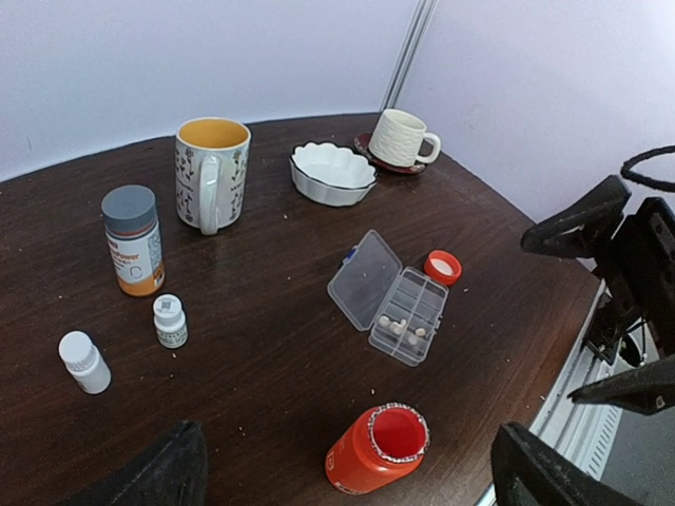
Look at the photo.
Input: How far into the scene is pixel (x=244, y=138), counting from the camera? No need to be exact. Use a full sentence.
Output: The camera is separated from pixel (x=244, y=138) by 0.40 metres.
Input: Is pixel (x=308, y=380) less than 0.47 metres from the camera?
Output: Yes
